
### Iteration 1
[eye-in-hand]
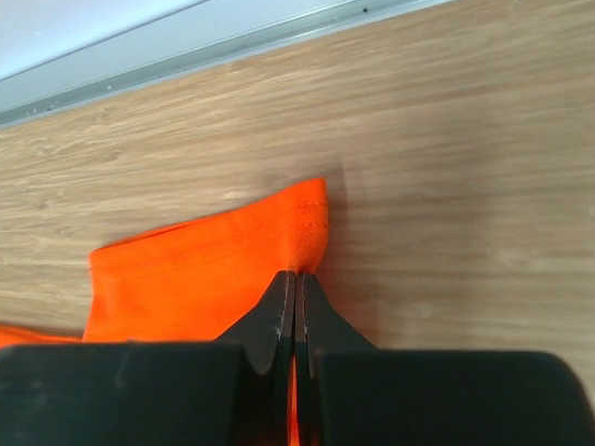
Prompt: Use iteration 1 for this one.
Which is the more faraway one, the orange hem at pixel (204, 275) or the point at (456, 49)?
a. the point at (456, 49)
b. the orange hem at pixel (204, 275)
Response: b.

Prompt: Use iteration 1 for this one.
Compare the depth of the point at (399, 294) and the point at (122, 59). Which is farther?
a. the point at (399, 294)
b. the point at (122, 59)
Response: b.


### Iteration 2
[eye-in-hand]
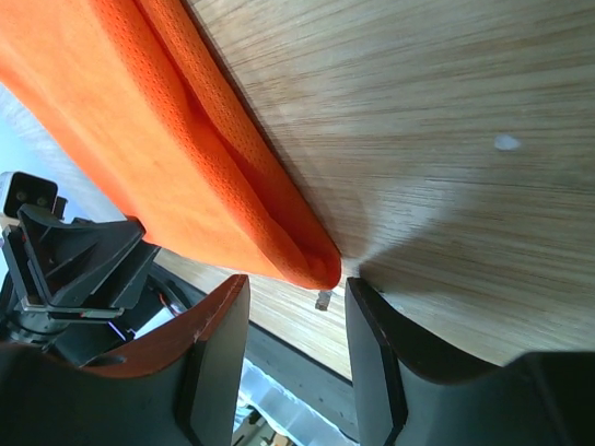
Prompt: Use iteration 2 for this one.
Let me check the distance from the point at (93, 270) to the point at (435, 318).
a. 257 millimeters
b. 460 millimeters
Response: a.

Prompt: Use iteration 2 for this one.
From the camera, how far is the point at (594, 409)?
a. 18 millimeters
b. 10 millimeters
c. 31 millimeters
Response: c.

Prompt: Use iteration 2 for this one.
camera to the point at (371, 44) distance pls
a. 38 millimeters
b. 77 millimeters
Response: b.

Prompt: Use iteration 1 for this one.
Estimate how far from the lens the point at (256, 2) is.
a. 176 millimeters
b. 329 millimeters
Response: a.

